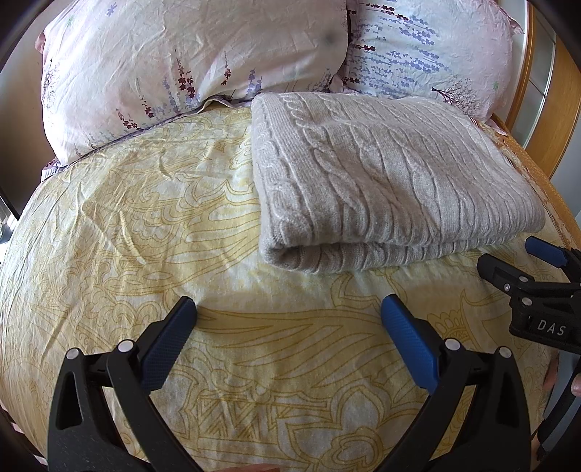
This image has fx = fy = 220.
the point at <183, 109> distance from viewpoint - 25 centimeters.
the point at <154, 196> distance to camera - 17 centimeters.
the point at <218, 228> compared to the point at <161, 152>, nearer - The point at <218, 228>.
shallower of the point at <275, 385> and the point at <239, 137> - The point at <275, 385>.
